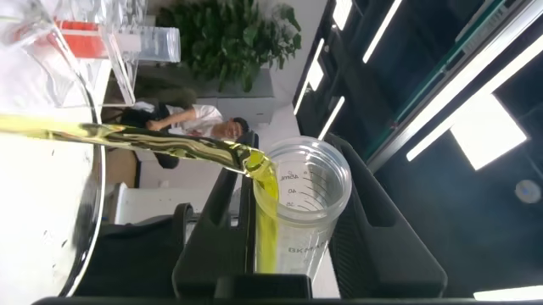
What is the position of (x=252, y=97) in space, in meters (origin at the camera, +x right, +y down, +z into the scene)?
(-0.207, -0.706, 3.367)

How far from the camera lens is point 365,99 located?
13.830 feet

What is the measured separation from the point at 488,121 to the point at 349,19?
2660 millimetres

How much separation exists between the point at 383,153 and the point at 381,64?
1301 millimetres

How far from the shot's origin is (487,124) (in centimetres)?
267.3

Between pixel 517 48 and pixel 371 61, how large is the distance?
1964 millimetres

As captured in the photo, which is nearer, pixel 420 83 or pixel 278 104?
pixel 420 83

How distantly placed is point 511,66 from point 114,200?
3330 mm

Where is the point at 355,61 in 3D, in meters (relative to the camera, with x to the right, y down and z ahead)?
(1.389, -1.514, 4.405)

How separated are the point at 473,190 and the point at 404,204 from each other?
3.304ft

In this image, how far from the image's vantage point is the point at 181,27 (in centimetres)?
267.0

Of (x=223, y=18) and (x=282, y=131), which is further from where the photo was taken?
(x=282, y=131)

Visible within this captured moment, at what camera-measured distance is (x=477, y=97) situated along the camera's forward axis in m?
2.74

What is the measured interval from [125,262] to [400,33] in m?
4.09

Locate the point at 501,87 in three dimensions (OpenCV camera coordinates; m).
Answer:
(2.291, -0.670, 2.682)

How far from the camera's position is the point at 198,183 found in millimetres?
3421

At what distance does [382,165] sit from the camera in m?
4.09

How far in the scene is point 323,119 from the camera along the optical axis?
5.36 metres

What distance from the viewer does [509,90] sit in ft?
8.62

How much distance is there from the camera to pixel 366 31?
162.96 inches

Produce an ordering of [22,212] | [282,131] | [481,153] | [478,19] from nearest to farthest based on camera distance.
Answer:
[22,212], [478,19], [481,153], [282,131]

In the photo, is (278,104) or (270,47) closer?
(270,47)

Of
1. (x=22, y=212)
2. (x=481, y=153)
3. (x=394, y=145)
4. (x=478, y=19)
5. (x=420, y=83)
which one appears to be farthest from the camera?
(x=394, y=145)
